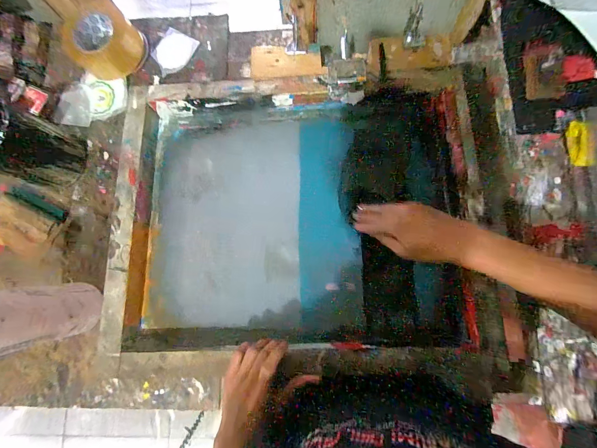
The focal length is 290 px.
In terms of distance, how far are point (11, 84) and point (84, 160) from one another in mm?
203

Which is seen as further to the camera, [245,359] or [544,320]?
[544,320]

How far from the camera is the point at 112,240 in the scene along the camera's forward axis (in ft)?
1.48

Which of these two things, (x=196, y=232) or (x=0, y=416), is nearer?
(x=196, y=232)

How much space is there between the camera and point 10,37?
0.54 metres

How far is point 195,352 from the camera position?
1.351ft

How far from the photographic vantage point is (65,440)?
103.1 cm

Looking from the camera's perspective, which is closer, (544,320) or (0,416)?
(544,320)

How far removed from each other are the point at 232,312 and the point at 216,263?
84mm

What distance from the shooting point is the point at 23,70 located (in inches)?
21.84

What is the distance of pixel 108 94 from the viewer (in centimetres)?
56.0

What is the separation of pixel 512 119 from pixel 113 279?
703mm

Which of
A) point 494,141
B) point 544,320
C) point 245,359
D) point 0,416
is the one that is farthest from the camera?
point 0,416

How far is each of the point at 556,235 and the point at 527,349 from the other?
0.607ft

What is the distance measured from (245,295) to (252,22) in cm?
127.6

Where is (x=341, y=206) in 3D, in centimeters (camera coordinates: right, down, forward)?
(7.1, -3.0, 49.1)

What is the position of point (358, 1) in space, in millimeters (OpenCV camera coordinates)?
(113, -426, 560)

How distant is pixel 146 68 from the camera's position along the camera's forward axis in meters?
0.56

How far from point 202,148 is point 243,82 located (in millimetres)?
135

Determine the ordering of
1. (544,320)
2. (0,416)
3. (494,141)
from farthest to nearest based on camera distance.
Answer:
(0,416)
(494,141)
(544,320)

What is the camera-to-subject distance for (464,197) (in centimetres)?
43.3

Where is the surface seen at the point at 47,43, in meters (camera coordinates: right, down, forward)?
(-0.488, -0.352, 0.568)

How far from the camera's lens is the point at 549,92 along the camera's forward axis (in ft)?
1.64
